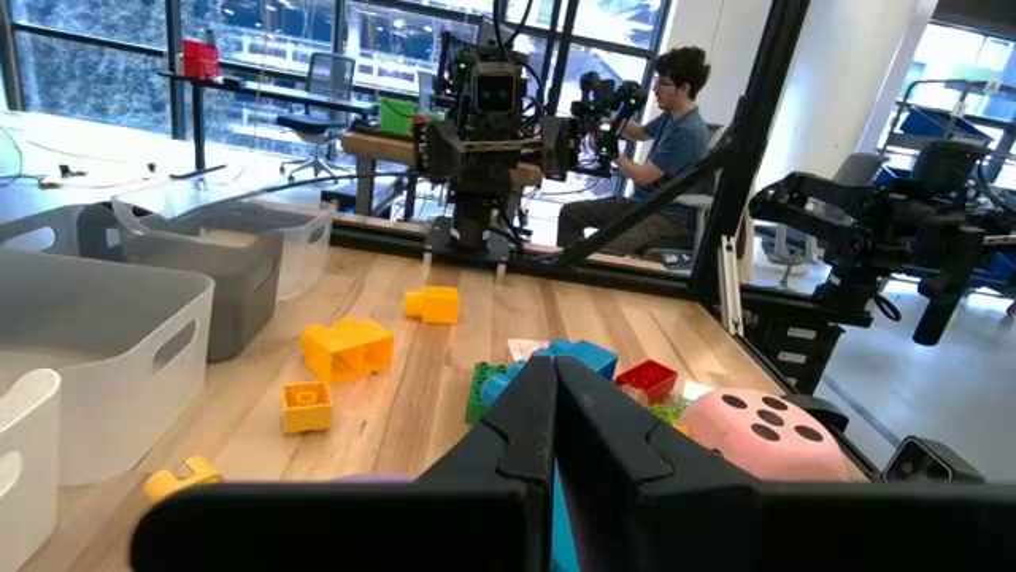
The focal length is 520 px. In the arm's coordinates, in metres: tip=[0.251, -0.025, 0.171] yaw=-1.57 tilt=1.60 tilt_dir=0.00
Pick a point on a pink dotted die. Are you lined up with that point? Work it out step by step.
Pink dotted die: at (759, 437)
Going straight down, the gripper lands: below the image
Error right in the image ≈ 0.161 m
Error up in the image ≈ 0.169 m
Image right, in the arm's axes = (cos(yaw), sin(yaw)) = (cos(-1.57), sin(-1.57)) = (0.001, -1.000)
Image up, in the arm's axes = (-sin(yaw), cos(yaw)) = (1.000, 0.001)
Move = error right × image right + error up × image up = 0.161 × (0.001, -1.000) + 0.169 × (1.000, 0.001) = (0.169, -0.161) m
New position = tip + move = (0.251, -0.025) + (0.169, -0.161) = (0.420, -0.186) m
Length of the move = √(0.169² + (-0.161)²) = 0.233 m
Lined up (within 0.02 m)? 0.233 ≥ 0.02, so no
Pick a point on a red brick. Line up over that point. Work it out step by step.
Red brick: at (646, 382)
Going straight down, the gripper lands: below the image
Error right in the image ≈ 0.141 m
Error up in the image ≈ 0.321 m
Image right, in the arm's axes = (cos(yaw), sin(yaw)) = (cos(-1.57), sin(-1.57)) = (0.001, -1.000)
Image up, in the arm's axes = (-sin(yaw), cos(yaw)) = (1.000, 0.001)
Move = error right × image right + error up × image up = 0.141 × (0.001, -1.000) + 0.321 × (1.000, 0.001) = (0.321, -0.141) m
New position = tip + move = (0.251, -0.025) + (0.321, -0.141) = (0.572, -0.166) m
Length of the move = √(0.321² + (-0.141)²) = 0.351 m
Lined up to begin with (within 0.02 m)? 0.351 ≥ 0.02, so no
